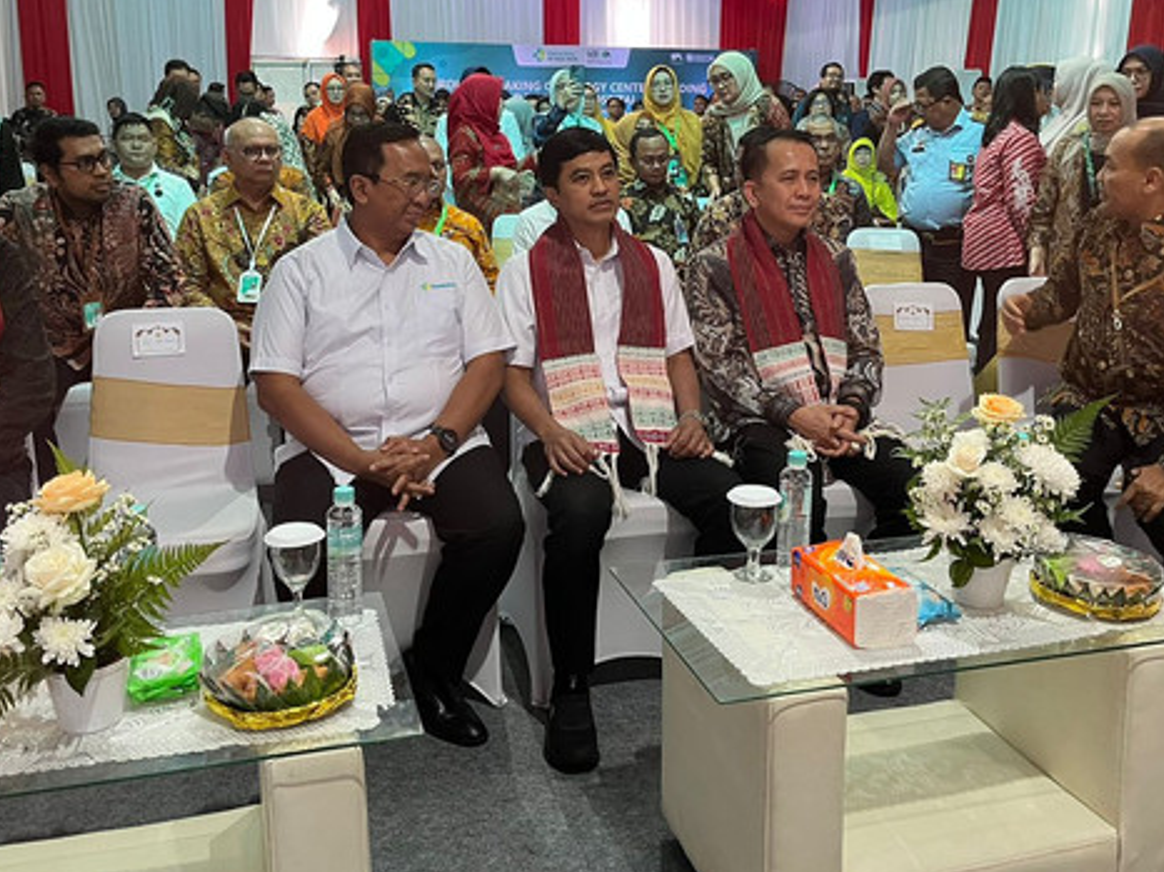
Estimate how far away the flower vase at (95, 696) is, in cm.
157.2
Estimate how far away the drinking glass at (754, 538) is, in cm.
204.3
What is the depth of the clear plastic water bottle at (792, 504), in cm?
223.8
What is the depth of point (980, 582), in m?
1.96
